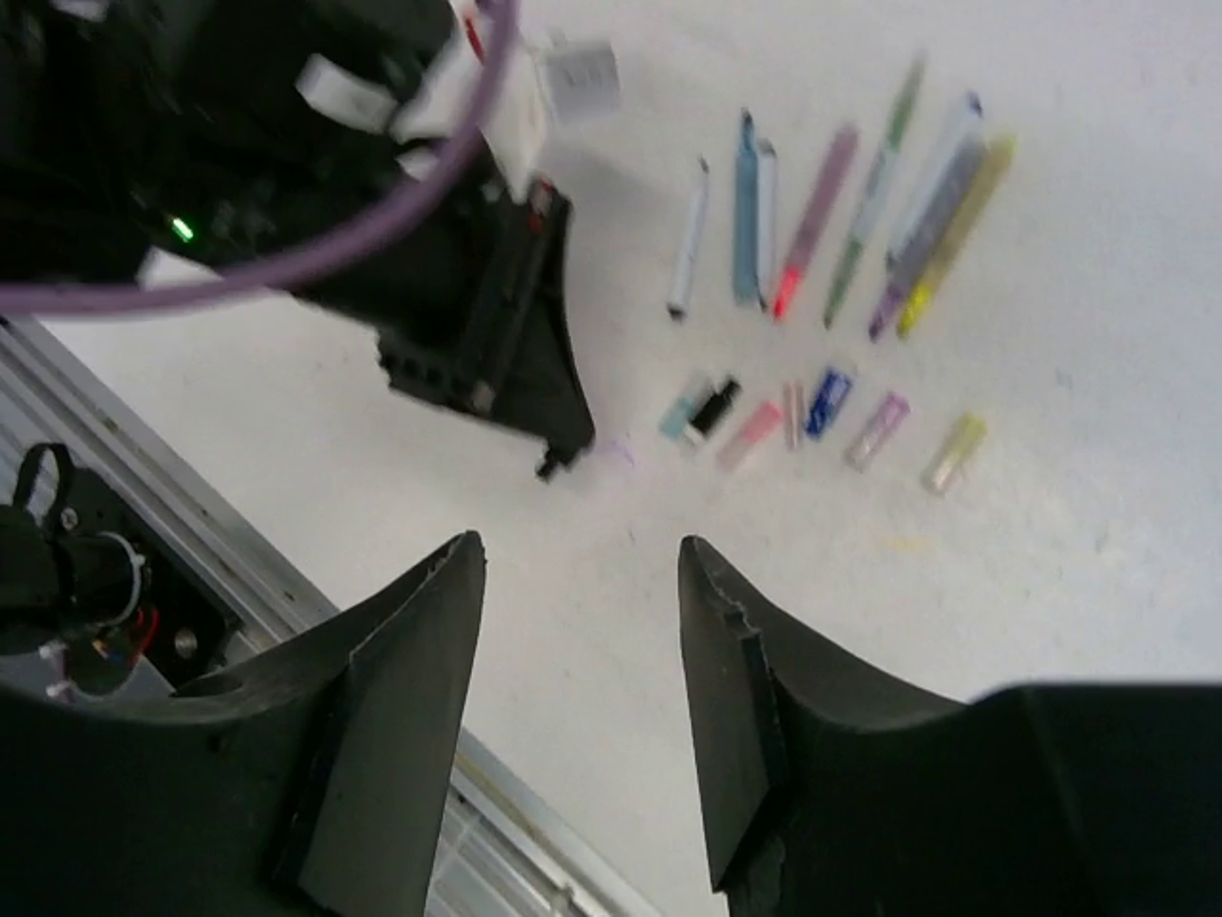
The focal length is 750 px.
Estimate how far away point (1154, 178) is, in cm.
34.1
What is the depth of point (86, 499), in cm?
55.7
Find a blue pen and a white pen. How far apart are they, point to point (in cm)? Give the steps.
Blue pen: pixel (749, 153), depth ≈ 40.6 cm
White pen: pixel (965, 119), depth ≈ 37.0 cm
Gap across the image ≈ 10.2 cm
Depth gap = 40.6 − 37.0 = 3.6 cm
Distance = √(gap across the image² + depth gap²) = √(10.2² + 3.6²) = 10.8 cm
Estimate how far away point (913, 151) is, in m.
0.378
